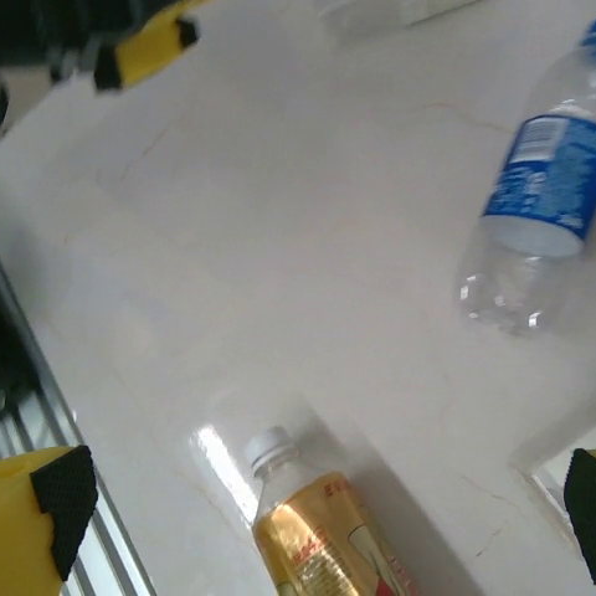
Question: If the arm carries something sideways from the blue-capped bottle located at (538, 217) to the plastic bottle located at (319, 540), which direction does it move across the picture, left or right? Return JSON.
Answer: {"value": "left"}

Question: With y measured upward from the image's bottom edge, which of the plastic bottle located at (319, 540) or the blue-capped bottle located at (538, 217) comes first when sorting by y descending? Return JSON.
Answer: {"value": "the blue-capped bottle"}

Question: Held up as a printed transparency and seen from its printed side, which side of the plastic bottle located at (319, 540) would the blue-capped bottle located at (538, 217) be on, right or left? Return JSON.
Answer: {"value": "right"}

